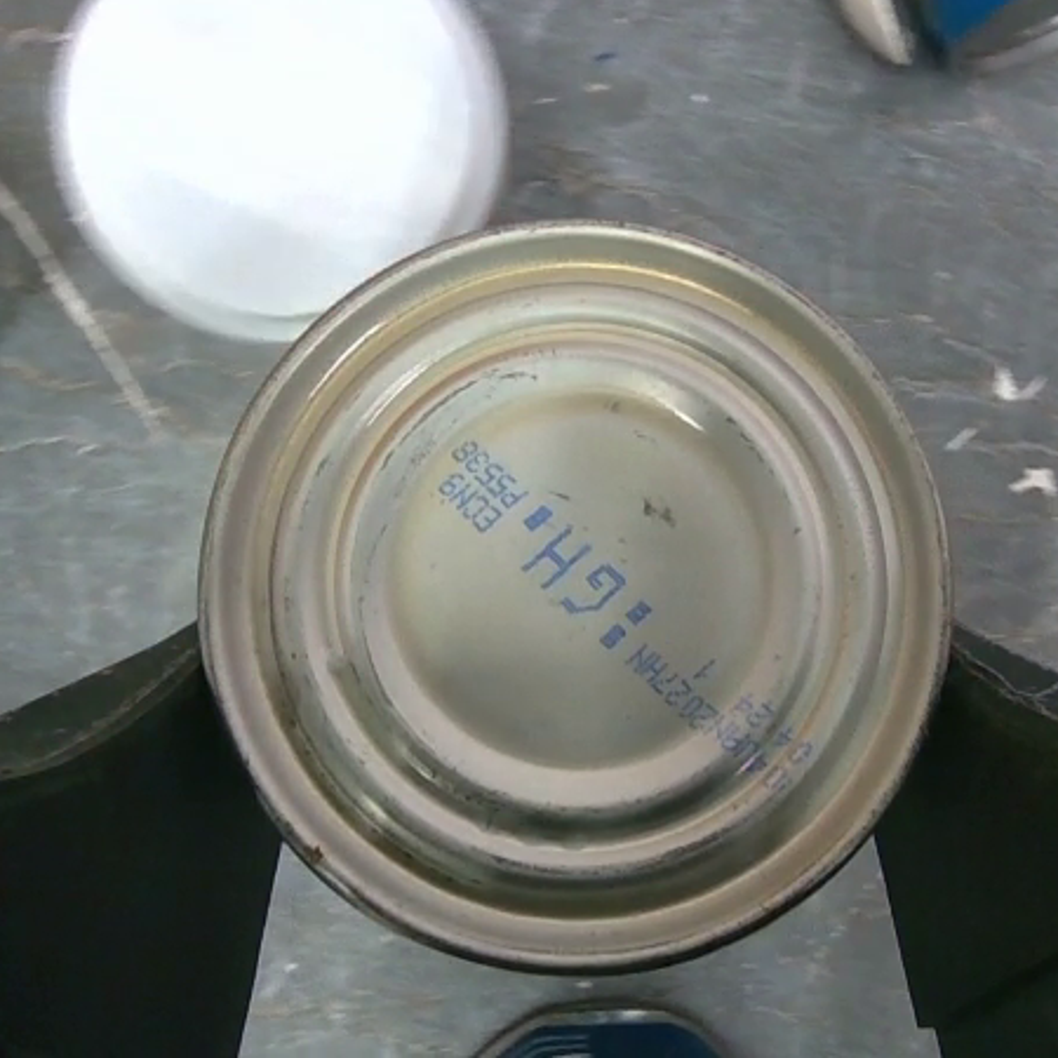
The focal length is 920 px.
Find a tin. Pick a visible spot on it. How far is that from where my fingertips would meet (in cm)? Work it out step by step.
Where the fingertips would meet: at (578, 600), depth ≈ 14.9 cm
Tin: at (572, 588), depth ≈ 10.1 cm
Forward = object depth - fingertip depth = 10.1 - 14.9 = -4.8 cm
Right of the fingertips ≈ 0.0 cm
Down from the fingertips ≈ -0.7 cm
Total distance = √(forward² + right² + down²) = √((-4.8)² + 0.0² + (-0.7)²) = 4.9 cm
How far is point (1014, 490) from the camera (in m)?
0.227
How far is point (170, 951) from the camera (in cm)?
9.4
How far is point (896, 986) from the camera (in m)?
0.229
